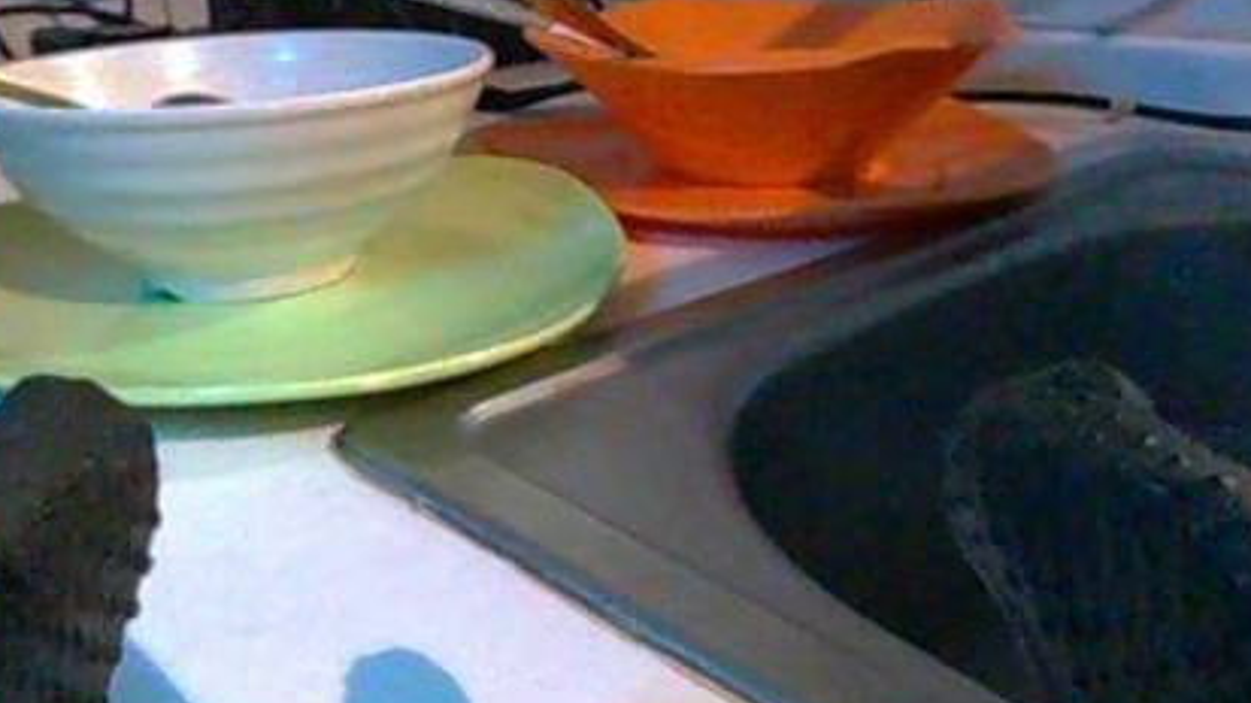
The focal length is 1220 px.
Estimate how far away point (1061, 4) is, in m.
0.585
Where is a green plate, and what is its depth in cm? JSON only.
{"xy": [507, 253], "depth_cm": 37.1}
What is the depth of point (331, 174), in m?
0.313
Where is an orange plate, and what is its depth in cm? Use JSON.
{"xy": [958, 162], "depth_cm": 45.3}
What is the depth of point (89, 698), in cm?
8.5
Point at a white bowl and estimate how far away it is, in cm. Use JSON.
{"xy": [252, 198], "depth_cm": 31.1}
